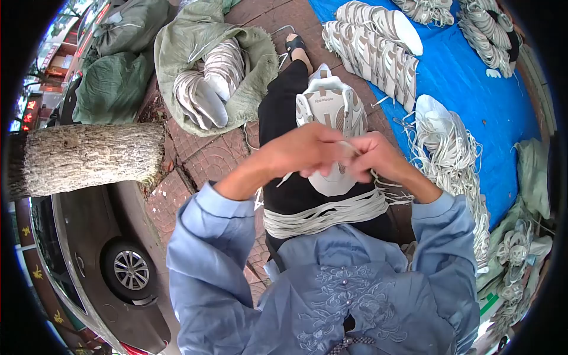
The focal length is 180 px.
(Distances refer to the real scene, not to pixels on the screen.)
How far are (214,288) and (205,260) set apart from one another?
0.146 ft

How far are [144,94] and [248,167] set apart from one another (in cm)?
132.0

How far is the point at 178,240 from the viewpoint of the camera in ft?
0.72

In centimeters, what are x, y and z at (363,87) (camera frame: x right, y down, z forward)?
(32.6, -36.8, 63.9)

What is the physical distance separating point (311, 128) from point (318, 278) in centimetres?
23.7

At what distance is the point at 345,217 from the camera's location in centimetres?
35.0

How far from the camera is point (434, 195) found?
21.0 cm

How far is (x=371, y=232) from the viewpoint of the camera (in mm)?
703

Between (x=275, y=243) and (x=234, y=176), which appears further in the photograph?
(x=275, y=243)

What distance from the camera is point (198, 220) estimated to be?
0.21 m

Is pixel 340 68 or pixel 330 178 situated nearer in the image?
pixel 330 178

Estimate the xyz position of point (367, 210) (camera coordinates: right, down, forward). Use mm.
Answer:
(166, 67, 332)

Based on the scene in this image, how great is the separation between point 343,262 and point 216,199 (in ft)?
0.87

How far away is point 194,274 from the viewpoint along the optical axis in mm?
200

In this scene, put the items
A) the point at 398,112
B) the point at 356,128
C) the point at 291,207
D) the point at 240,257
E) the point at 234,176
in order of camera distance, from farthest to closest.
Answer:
the point at 398,112 > the point at 291,207 > the point at 356,128 > the point at 240,257 > the point at 234,176

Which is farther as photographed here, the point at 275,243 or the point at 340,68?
the point at 340,68

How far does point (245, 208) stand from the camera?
246mm

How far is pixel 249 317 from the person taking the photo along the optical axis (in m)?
0.19

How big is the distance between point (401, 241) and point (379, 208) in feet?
1.71

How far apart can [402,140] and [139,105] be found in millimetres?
1580

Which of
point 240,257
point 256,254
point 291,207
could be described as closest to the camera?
point 240,257

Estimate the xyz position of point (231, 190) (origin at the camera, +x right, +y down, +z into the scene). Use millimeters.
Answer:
(-63, 17, 210)

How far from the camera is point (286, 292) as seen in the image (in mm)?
226
